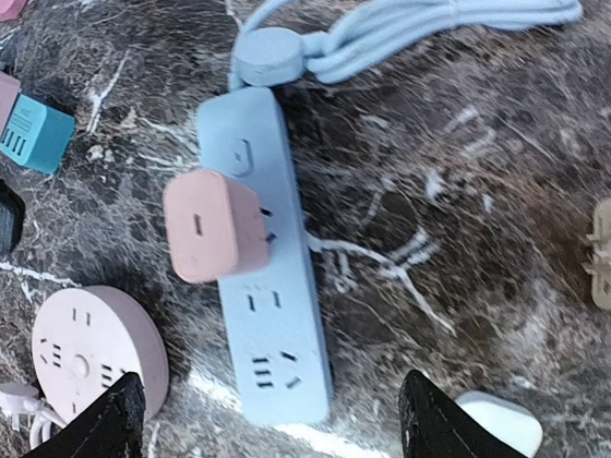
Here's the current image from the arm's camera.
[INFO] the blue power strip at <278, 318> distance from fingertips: 75 millimeters.
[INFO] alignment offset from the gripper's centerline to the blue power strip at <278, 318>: 3 millimeters to the right / 34 millimeters down.
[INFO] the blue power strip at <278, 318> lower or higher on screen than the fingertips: Higher.
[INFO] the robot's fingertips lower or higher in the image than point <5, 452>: Higher.
